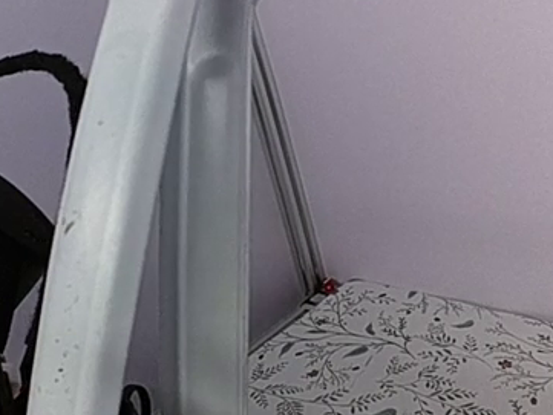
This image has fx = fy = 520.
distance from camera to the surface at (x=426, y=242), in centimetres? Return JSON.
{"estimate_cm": 65.0}
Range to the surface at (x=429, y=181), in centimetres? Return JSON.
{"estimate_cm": 60.9}
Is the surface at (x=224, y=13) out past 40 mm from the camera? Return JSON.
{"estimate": true}
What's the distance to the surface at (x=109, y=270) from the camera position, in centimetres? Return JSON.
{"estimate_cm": 6.9}
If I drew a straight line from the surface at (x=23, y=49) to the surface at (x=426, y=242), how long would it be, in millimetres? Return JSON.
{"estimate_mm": 533}
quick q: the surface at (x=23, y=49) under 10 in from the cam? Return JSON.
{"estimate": false}
